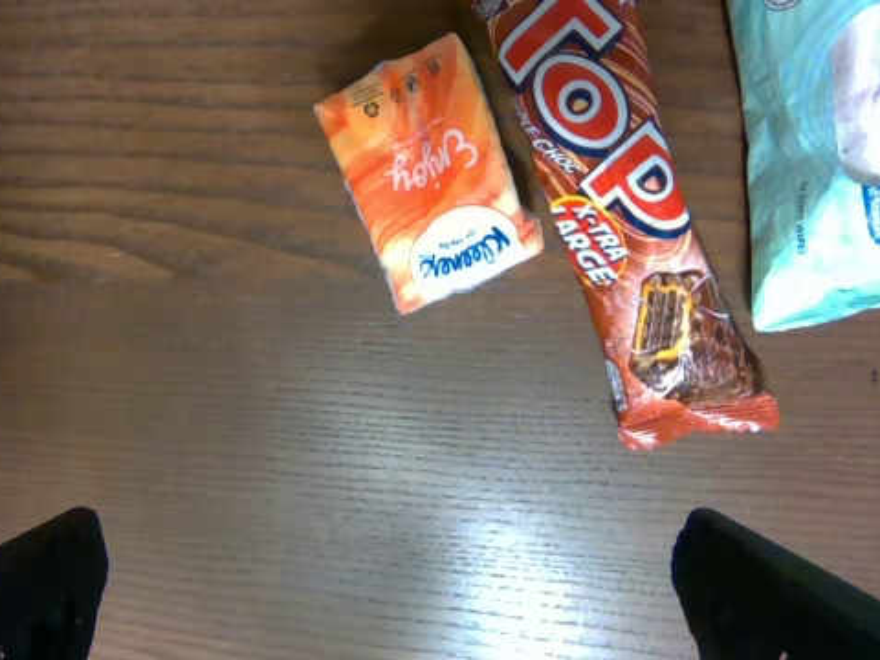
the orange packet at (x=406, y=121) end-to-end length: 7.5 centimetres
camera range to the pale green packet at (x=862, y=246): 16.5 centimetres
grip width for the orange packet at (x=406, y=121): 4.8 centimetres
